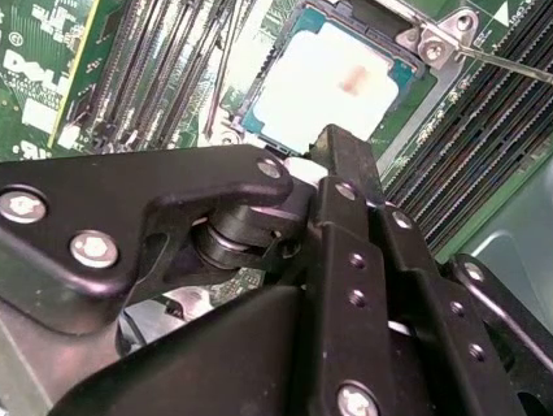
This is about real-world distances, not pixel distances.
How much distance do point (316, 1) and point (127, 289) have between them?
0.132 metres

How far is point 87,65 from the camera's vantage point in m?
0.172

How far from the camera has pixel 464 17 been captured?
0.173 metres

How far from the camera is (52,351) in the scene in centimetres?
6.8

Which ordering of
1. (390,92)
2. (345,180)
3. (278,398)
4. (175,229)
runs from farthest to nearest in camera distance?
1. (390,92)
2. (345,180)
3. (175,229)
4. (278,398)

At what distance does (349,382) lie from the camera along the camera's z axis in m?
0.066

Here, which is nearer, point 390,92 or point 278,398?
point 278,398

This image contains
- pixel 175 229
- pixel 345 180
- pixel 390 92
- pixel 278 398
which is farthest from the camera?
pixel 390 92

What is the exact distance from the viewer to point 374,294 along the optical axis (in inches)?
3.40

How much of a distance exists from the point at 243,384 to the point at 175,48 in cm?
14.7

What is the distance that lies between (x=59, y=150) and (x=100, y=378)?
181mm

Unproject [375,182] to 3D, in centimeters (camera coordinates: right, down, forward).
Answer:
(2.7, -0.7, 13.9)

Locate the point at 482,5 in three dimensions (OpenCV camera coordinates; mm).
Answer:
(70, -68, 169)

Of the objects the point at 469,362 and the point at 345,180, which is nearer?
the point at 469,362

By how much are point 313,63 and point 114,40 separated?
0.071m

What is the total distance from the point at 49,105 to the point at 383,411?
0.191m

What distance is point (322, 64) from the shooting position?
7.04 inches

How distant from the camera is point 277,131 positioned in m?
0.198

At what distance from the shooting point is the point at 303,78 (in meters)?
0.182

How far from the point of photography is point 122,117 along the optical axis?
203mm

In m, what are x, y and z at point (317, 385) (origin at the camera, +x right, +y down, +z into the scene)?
(0.005, 0.022, 0.063)

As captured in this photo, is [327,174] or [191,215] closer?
[191,215]

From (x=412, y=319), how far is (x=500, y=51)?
0.406 feet
